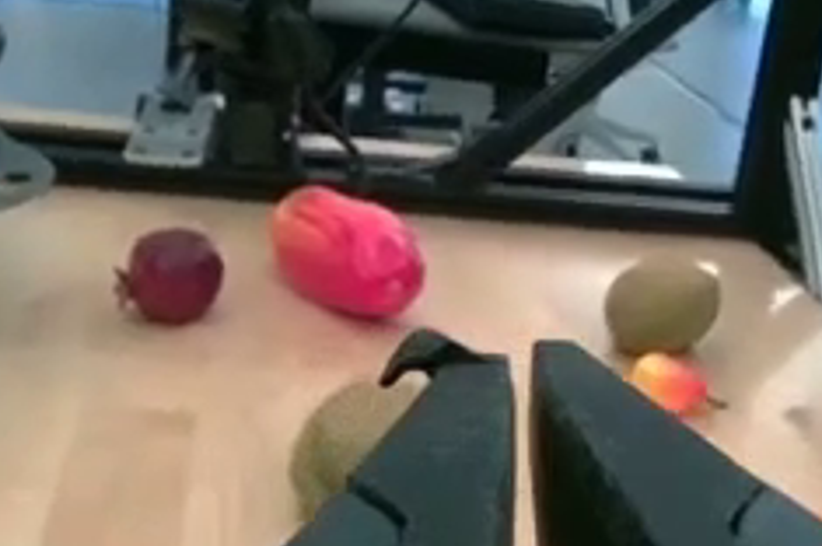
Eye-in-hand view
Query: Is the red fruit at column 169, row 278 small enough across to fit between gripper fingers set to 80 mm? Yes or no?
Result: Yes.
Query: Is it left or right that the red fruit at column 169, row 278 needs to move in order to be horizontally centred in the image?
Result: Right.
